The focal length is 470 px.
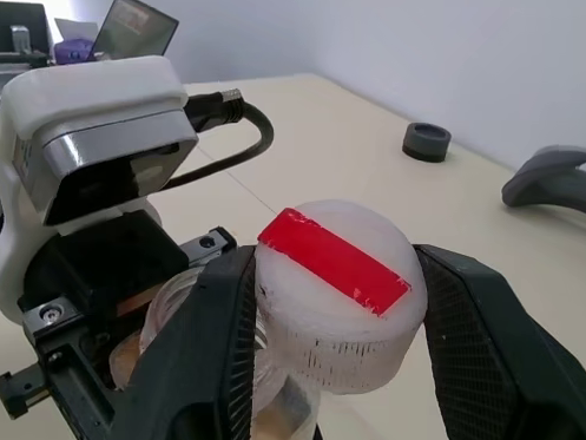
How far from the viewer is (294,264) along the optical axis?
9.0cm

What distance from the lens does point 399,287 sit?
8.7cm

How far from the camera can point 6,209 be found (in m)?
0.14

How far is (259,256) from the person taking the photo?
94 mm

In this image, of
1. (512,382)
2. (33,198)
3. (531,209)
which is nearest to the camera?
(512,382)

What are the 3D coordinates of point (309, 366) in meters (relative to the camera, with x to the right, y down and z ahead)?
(0.003, 0.027, 0.087)

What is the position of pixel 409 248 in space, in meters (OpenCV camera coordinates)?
(0.024, 0.006, 0.096)

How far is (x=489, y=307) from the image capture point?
0.07m

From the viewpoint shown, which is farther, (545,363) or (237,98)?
(237,98)

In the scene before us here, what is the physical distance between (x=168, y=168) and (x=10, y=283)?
7.1 cm

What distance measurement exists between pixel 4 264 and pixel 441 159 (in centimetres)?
56.8

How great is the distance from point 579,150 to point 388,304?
1.669 feet

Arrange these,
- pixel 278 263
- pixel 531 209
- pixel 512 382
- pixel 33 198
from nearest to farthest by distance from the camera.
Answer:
pixel 512 382 → pixel 278 263 → pixel 33 198 → pixel 531 209

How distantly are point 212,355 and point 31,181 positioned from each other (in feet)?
0.28

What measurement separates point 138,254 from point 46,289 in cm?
3.2

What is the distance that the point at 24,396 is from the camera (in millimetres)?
146

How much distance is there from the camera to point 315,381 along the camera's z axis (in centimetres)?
9.0

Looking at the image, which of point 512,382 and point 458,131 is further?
point 458,131

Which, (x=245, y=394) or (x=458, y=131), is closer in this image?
(x=245, y=394)

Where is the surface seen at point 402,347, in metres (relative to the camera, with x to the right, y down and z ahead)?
(0.020, 0.024, 0.086)

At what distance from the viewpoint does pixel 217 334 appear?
0.220 ft

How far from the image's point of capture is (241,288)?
0.08 m

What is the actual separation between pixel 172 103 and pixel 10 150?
0.04m
